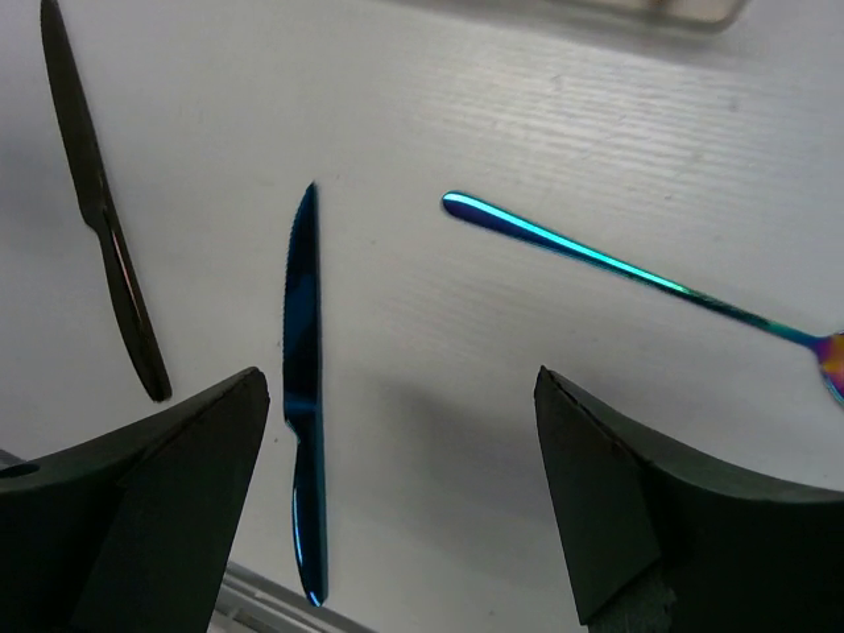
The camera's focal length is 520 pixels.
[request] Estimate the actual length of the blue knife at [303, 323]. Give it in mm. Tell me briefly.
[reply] Along its longest axis, the blue knife at [303, 323] measures 205mm.
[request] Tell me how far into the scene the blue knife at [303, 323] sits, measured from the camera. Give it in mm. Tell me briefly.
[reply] The blue knife at [303, 323] is at a depth of 249mm.
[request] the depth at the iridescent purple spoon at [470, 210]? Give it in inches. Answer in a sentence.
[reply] Relative to the camera, the iridescent purple spoon at [470, 210] sits at a depth of 8.6in.
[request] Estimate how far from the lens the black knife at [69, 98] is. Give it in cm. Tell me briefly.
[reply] The depth of the black knife at [69, 98] is 26.2cm.
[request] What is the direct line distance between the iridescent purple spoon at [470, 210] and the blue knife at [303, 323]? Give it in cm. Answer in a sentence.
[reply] As the crow flies, the iridescent purple spoon at [470, 210] to the blue knife at [303, 323] is 9.6cm.
